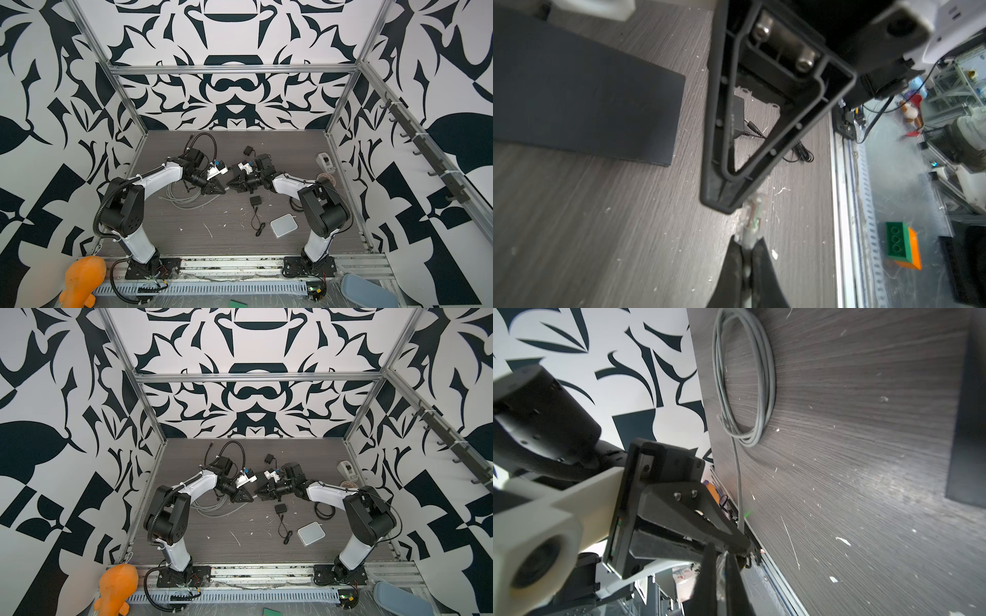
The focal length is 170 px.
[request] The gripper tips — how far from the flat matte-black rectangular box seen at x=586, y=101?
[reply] 168 mm
